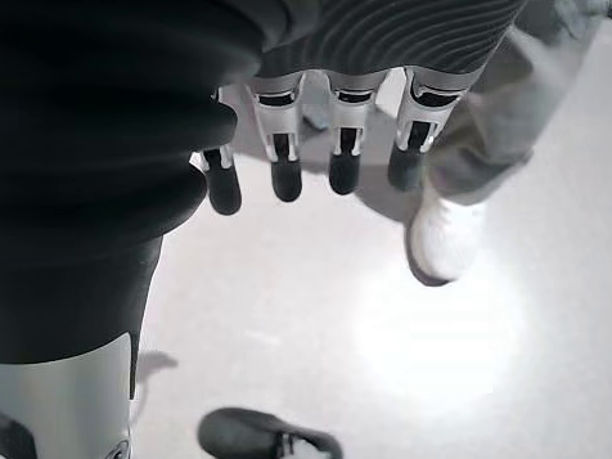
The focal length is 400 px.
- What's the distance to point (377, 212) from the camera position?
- 0.566 m
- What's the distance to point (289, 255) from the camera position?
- 0.553 m
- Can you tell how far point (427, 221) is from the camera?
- 0.526 m
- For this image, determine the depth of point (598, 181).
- 0.576 m
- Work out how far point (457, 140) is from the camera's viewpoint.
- 0.471 m
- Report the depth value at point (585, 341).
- 0.511 m
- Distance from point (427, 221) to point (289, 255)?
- 0.193 m
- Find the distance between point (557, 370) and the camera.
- 0.501 m
